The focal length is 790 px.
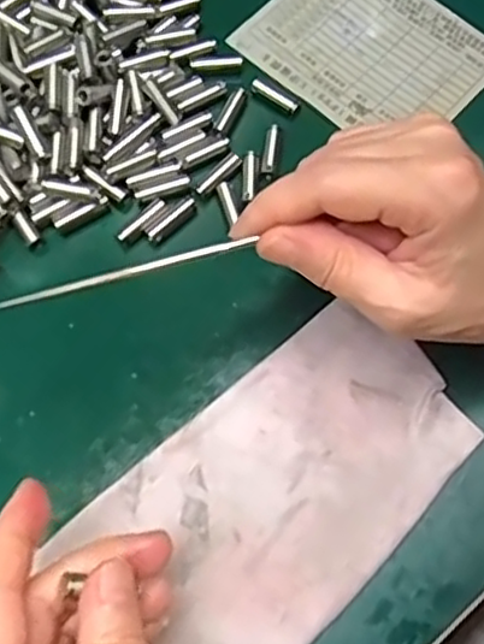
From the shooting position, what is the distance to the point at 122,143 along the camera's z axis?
1.133 feet

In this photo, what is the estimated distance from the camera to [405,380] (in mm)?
315

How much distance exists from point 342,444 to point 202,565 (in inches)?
2.62

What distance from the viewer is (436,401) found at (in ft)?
1.025

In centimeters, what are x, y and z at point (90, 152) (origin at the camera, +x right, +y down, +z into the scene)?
(-6.6, -7.4, 34.3)

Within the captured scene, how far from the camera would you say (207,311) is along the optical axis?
33.2 cm

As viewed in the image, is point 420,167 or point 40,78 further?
point 40,78

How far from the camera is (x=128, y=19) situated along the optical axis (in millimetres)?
370

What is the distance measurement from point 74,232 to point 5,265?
0.031 metres

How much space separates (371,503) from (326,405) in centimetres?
4.0

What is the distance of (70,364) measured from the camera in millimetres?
326

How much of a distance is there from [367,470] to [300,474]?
0.025 m

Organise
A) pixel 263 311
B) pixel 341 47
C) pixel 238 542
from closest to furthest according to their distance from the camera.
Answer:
1. pixel 238 542
2. pixel 263 311
3. pixel 341 47

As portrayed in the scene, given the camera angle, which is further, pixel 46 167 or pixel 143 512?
pixel 46 167

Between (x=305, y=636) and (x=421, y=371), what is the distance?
105mm

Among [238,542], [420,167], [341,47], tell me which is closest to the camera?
[420,167]

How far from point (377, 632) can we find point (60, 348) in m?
0.160

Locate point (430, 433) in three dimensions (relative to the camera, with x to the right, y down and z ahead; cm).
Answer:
(7.3, 4.3, 31.0)

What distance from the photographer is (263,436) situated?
31.1cm

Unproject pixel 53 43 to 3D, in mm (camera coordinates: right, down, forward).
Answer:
(-87, -128, 357)

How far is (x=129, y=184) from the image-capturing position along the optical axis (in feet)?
1.130

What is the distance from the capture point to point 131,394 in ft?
1.052
